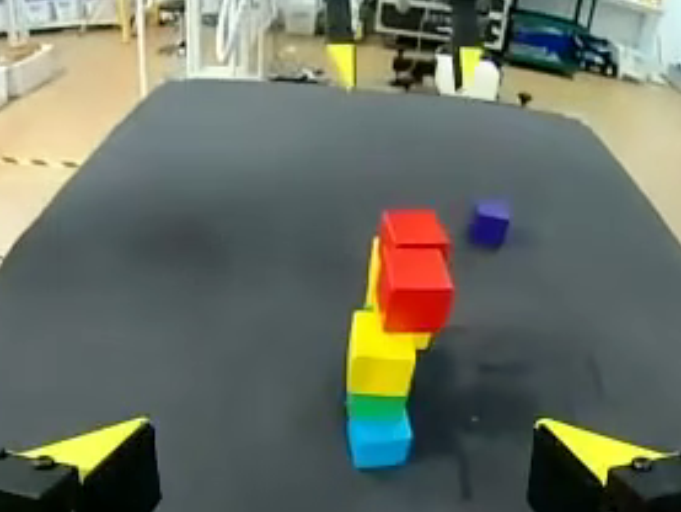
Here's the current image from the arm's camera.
[request] What's the depth to the yellow cube located at (382, 360)?
[reply] 24.3 cm
[request] How much is the width of the yellow cube located at (382, 360)?
[reply] 3.0 cm
[request] distance camera the red cube located at (414, 276)
[reply] 24.1 cm
[request] Verify: width of the red cube located at (414, 276) > 2 cm? Write 1 for yes and 0 for no.
[reply] 1
[request] Estimate depth: the blue cube located at (382, 441).
[reply] 26.8 cm
[request] what depth is the purple cube located at (490, 215) at
[reply] 46.0 cm
